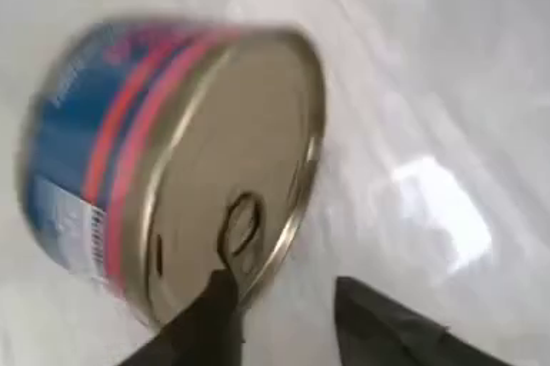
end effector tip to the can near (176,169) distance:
4.0 centimetres
